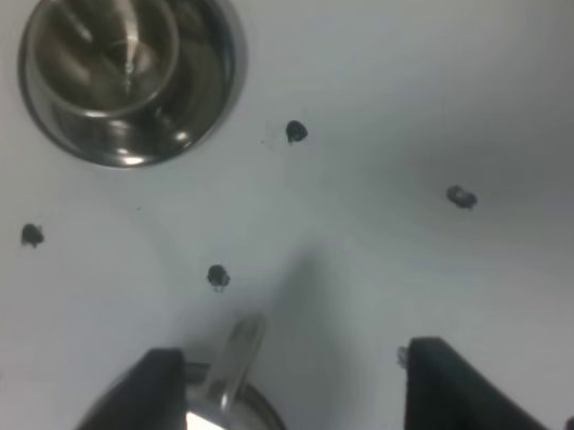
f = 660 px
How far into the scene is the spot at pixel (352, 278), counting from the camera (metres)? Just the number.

0.279

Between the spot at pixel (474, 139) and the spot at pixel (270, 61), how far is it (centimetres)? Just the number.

9.5

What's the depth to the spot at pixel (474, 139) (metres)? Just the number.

0.286

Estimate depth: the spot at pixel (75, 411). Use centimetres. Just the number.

27.4

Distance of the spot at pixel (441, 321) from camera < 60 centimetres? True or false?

true

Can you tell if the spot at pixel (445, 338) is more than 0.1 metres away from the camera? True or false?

true

